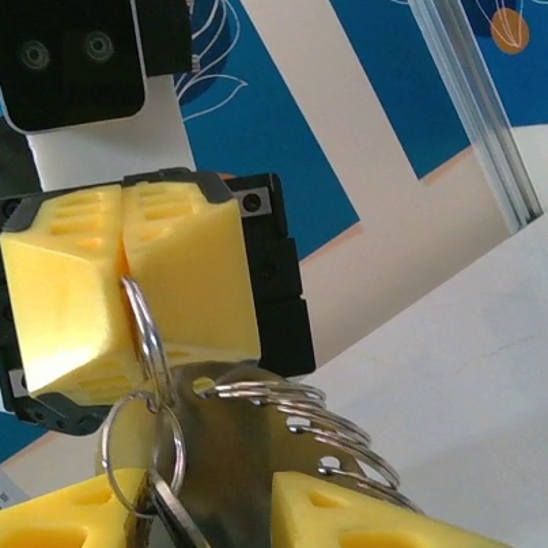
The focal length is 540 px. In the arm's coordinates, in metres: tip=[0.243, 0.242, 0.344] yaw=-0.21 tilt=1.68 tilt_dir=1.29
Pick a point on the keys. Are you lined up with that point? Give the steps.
Keys: pixel (226, 514)
Going straight down, the gripper lands at: (211, 494)
Gap right in the image ≈ 0.002 m
Gap up in the image ≈ -0.004 m
Image right, in the arm's axes = (cos(yaw), sin(yaw)) = (cos(-0.21), sin(-0.21)) = (0.978, -0.208)
Image up, in the arm's axes = (-sin(yaw), cos(yaw)) = (0.208, 0.978)
Move = gap right * image right + gap up * image up = 0.002 * (0.978, -0.208) + (-0.004) * (0.208, 0.978) = (0.001, -0.004) m
Goal = tip + move = (0.243, 0.242) + (0.001, -0.004) = (0.244, 0.238) m
Distance to move = sqrt(0.001^2 + (-0.004)^2) = 0.004 m
Lined up (within 0.02 m)? 0.004 < 0.02, so yes
